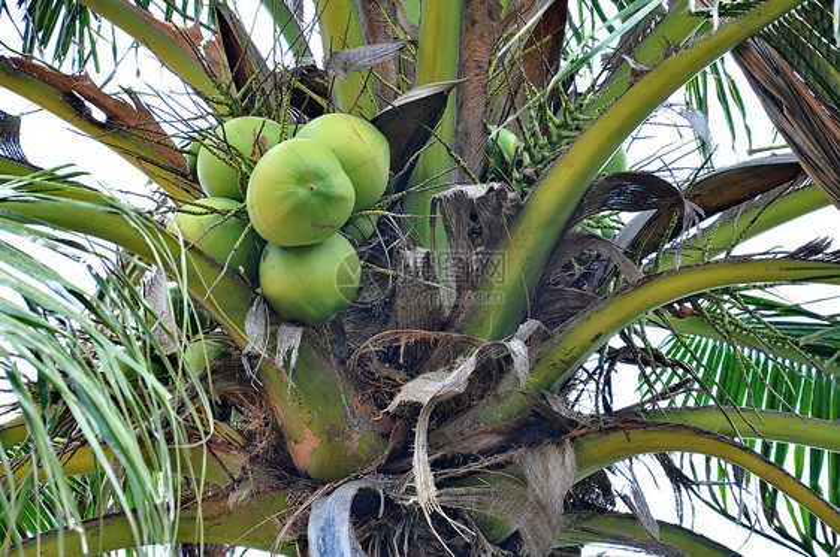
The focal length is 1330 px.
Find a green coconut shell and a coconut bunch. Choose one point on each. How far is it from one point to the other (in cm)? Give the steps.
Green coconut shell: pixel (299, 194), depth ≈ 242.0 cm
Coconut bunch: pixel (287, 206), depth ≈ 241.5 cm
Gap in the image plane ≈ 3.1 cm
Depth gap = 242.0 − 241.5 = 0.5 cm
Straight-line distance = √(gap in the image plane² + depth gap²) = √(3.1² + 0.5²) = 3.1 cm
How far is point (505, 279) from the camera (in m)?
2.80
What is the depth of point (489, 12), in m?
2.95
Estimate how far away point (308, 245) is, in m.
2.54
